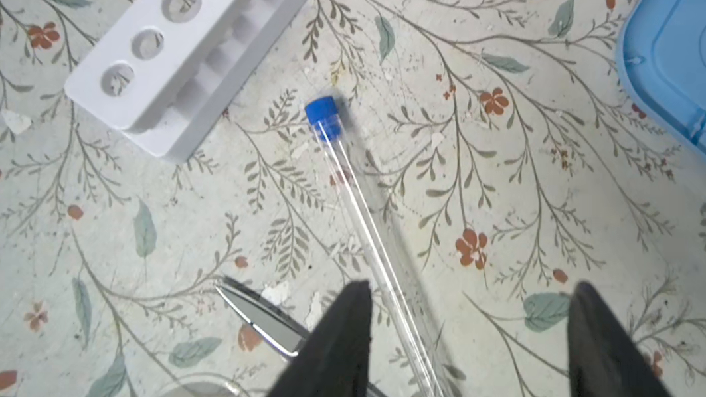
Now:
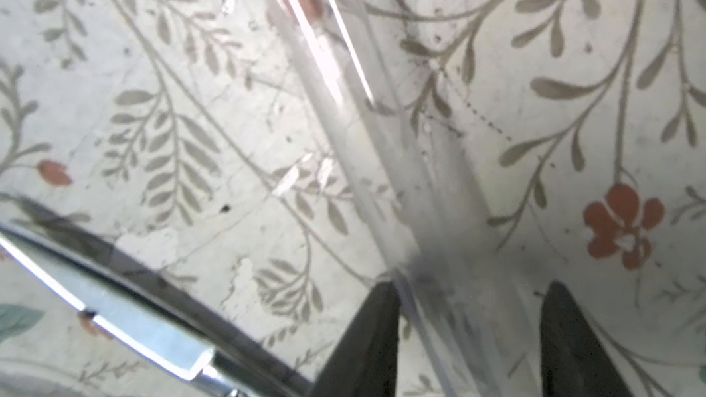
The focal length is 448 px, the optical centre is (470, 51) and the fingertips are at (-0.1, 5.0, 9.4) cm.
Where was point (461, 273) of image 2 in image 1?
[408, 283]
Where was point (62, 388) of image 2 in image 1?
[221, 388]
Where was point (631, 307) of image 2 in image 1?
[485, 289]
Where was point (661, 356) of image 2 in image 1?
[505, 315]
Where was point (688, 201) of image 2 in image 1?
[495, 232]
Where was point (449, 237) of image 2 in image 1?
[402, 267]
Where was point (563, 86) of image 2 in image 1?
[437, 191]
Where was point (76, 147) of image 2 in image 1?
[252, 248]
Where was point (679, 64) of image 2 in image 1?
[477, 176]
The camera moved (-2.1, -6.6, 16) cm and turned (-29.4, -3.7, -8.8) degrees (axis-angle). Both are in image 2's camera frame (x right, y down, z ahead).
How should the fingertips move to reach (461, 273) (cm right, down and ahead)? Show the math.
In image 1: (408, 283)
Lens distortion: small
Corrected for the turn = (408, 283) rotated by (29.4, 3.7, 8.8) degrees = (429, 27)
Disparity in y = 27 - 273 = -246 px
Pixels from centre = 27 - 51 = -24 px
Depth = (focal length * move down - pixels from centre * move ahead) / disparity = (448 * (-6.6) - (-24) * 16) / (-246) = (-2956.8 - (-384)) / (-246) = -2572.8 / (-246) = 10.5 cm
Right of the camera: about -0.2 cm
Down from the camera: about 4.9 cm
From the fingertips = (right, down, depth) - fingertips = (-0.2, 4.9, 10.5) - (-0.1, 5.0, 9.4) = (-0.1, -0.1, 1.1) cm
If I closed now, would that point be between the fingertips? maybe
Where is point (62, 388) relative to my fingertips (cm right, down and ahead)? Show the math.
In image 1: (221, 388)
Lens distortion: small
Corrected for the turn = (221, 388) rotated by (29.4, 3.7, 8.8) degrees = (275, 77)
Disparity in y = 77 - 388 = -311 px
Pixels from centre = 77 - 51 = 26 px
Depth = (focal length * move down - pixels from centre * move ahead) / disparity = (448 * (-6.6) - 26 * 16) / (-311) = (-2956.8 - 416) / (-311) = -3372.8 / (-311) = 10.8 cm
Right of the camera: about -9.9 cm
Down from the camera: about 7.6 cm
From the fingertips = (right, down, depth) - fingertips = (-9.9, 7.6, 10.8) - (-0.1, 5.0, 9.4) = (-9.8, 2.6, 1.4) cm
If I closed now, would that point be between the fingertips? no
